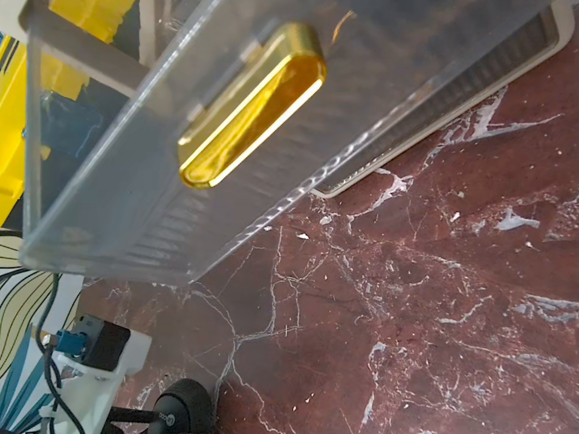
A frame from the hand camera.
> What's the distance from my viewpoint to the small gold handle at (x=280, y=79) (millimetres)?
About 92 mm.
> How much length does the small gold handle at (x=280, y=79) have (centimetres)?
About 4.9 cm.
